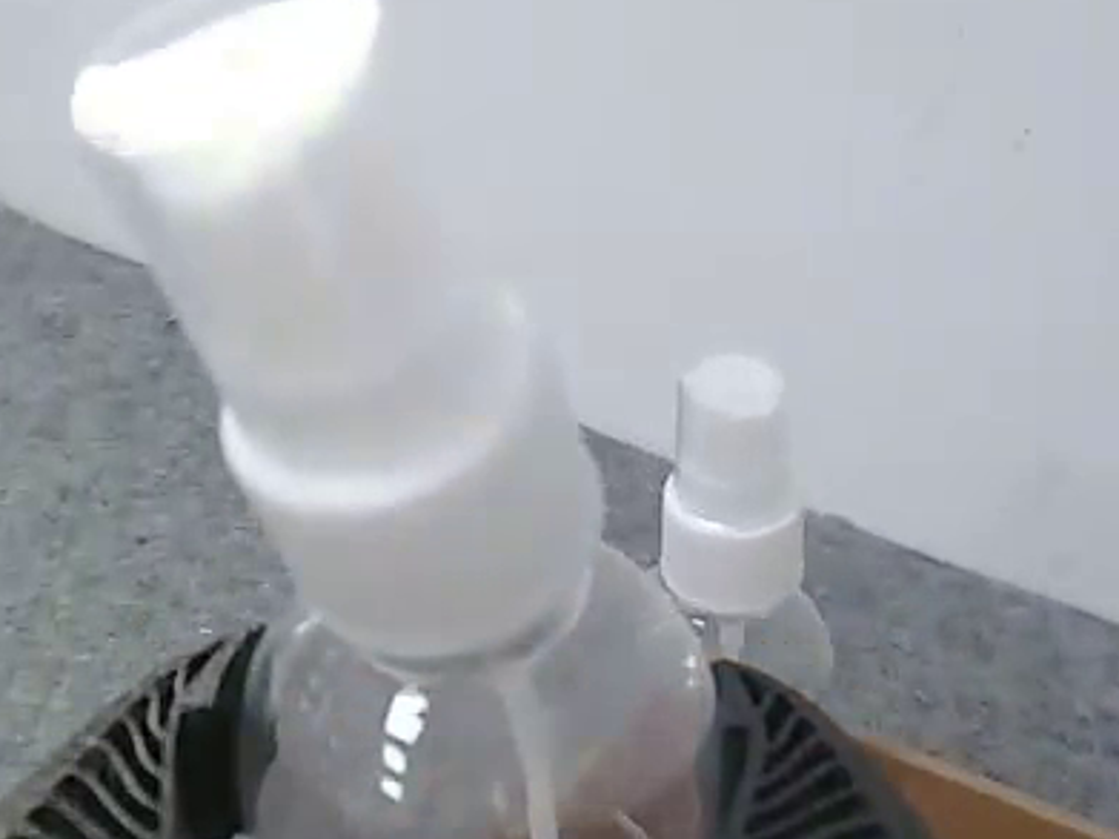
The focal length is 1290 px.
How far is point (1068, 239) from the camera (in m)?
0.325
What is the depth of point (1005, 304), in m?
0.342
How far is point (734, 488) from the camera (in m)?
0.202
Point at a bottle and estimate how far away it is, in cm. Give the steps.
Location: (731, 565)
Edges: (661, 544), (801, 518)
Size in the image = sqrt((801 - 661)^2 + (544 - 518)^2) = 142 px
True size ≈ 2.3 cm
Depth = focal length * true size / size in the image = 1290 * 2.3 / 142 = 20.9 cm
